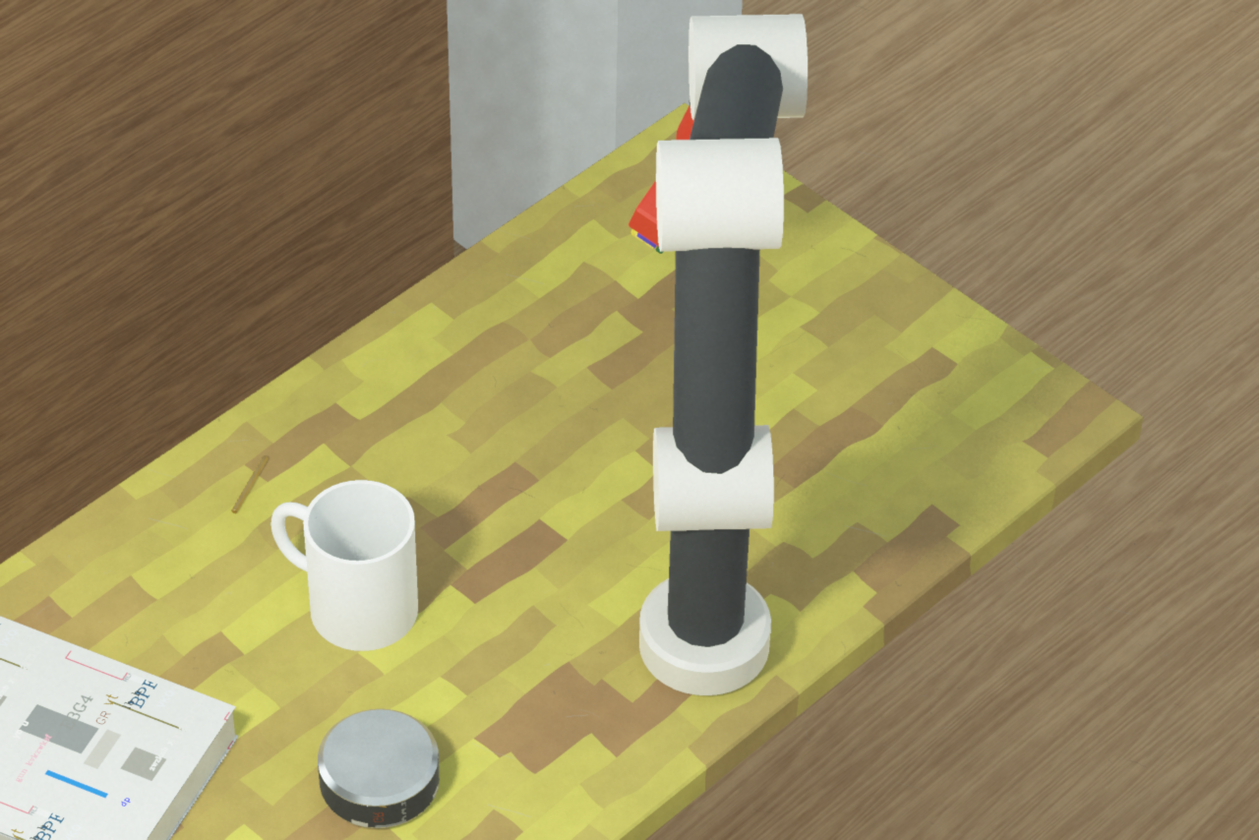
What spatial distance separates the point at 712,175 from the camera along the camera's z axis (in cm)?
232.8

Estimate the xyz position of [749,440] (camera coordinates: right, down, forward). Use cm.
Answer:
(8.2, 1.4, 245.8)

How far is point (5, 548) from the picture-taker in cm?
321.0

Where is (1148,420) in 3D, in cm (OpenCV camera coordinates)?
(56.4, 0.1, 390.0)

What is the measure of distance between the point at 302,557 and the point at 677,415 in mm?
354

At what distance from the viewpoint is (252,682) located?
2.604 metres

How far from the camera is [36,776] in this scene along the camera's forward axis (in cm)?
250.1

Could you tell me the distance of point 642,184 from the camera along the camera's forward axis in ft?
9.715

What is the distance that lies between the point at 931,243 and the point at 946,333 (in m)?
1.237

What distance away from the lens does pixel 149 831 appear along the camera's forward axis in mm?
2471

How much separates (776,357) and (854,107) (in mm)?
1442

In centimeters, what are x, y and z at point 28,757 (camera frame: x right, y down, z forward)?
(-42.1, 23.7, 251.2)

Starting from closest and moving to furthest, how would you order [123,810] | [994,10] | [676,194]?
[676,194]
[123,810]
[994,10]

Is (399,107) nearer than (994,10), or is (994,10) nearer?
(399,107)

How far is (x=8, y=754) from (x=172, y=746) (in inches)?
4.51

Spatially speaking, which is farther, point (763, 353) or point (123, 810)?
point (763, 353)

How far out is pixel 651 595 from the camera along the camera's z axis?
2.620 meters

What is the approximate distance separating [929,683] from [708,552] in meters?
1.181

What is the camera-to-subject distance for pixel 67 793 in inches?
98.09

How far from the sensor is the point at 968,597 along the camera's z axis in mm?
3727

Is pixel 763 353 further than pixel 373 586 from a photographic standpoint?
Yes

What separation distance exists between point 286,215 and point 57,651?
76.3 cm

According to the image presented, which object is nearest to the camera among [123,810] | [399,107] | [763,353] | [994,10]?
[123,810]
